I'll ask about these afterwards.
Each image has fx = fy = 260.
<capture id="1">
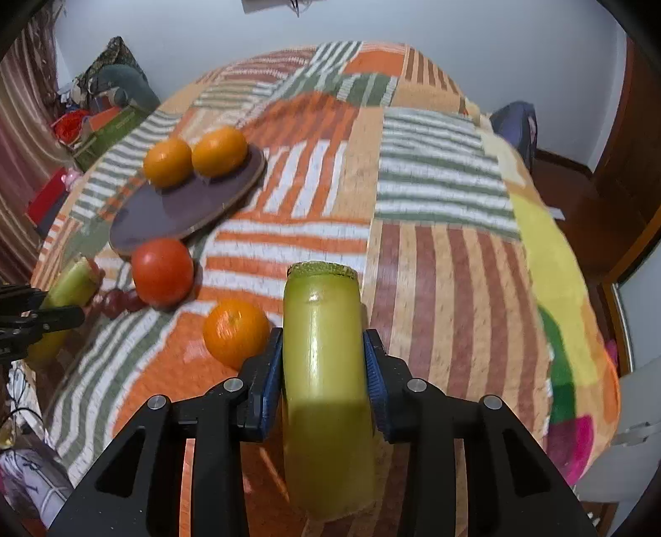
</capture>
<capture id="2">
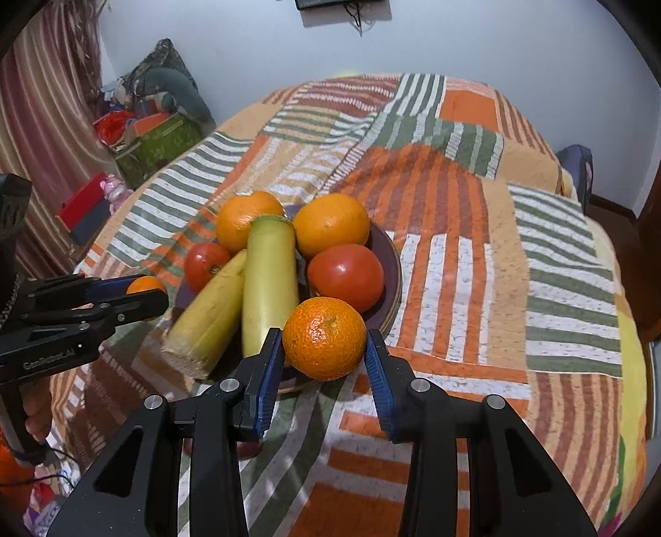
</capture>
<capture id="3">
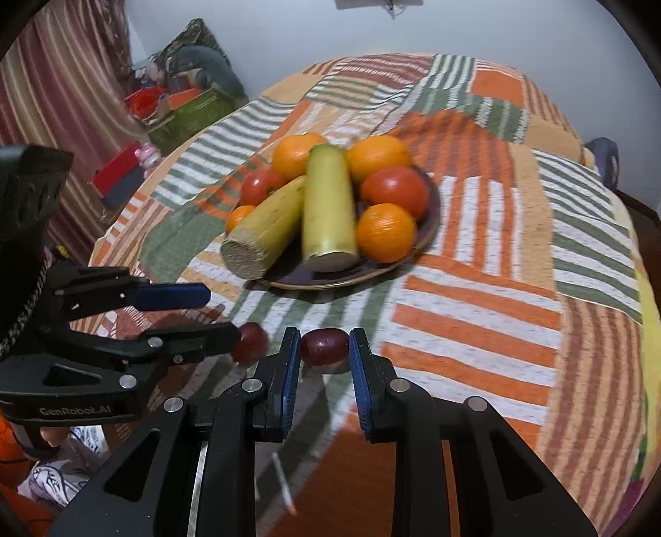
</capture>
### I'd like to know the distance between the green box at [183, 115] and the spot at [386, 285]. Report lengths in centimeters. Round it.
As the crow flies, the green box at [183, 115] to the spot at [386, 285] is 151 centimetres.

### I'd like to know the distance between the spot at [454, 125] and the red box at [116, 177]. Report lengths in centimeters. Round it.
Measured in 3D, the distance from the spot at [454, 125] to the red box at [116, 177] is 112 centimetres.

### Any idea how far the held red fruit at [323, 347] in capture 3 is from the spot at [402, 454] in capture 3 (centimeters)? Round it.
The distance from the held red fruit at [323, 347] in capture 3 to the spot at [402, 454] in capture 3 is 7 centimetres.

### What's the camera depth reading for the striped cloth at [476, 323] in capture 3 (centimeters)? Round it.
The range from the camera to the striped cloth at [476, 323] in capture 3 is 14 centimetres.

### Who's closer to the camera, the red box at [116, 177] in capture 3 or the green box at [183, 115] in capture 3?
Of the red box at [116, 177] in capture 3 and the green box at [183, 115] in capture 3, the lower depth value goes to the red box.

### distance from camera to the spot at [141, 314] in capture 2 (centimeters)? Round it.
The spot at [141, 314] in capture 2 is at a depth of 13 centimetres.

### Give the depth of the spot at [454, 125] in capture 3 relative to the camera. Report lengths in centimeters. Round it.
The distance from the camera to the spot at [454, 125] in capture 3 is 29 centimetres.

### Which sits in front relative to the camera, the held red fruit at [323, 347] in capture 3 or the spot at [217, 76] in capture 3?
Of the held red fruit at [323, 347] in capture 3 and the spot at [217, 76] in capture 3, nearest the camera position is the held red fruit at [323, 347] in capture 3.

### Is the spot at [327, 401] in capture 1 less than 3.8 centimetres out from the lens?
no

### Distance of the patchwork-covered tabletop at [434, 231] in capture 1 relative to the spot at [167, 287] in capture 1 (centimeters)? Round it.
Going straight from the spot at [167, 287] in capture 1 to the patchwork-covered tabletop at [434, 231] in capture 1 covers 18 centimetres.

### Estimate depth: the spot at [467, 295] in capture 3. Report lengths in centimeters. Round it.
From where the picture was taken, the spot at [467, 295] in capture 3 is about 15 centimetres away.

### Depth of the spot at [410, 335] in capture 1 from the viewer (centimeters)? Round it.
Seen from the camera, the spot at [410, 335] in capture 1 lies at a depth of 13 centimetres.

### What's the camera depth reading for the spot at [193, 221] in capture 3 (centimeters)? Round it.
From where the picture was taken, the spot at [193, 221] in capture 3 is about 27 centimetres away.

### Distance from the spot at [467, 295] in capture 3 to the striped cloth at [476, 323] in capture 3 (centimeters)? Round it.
A string stretched from the striped cloth at [476, 323] in capture 3 to the spot at [467, 295] in capture 3 would measure 2 centimetres.

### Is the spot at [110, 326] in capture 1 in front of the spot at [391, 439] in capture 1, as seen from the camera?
no

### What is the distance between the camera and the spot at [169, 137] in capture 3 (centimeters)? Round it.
The image puts the spot at [169, 137] in capture 3 at a depth of 118 centimetres.

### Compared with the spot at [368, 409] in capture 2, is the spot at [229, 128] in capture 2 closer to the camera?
no

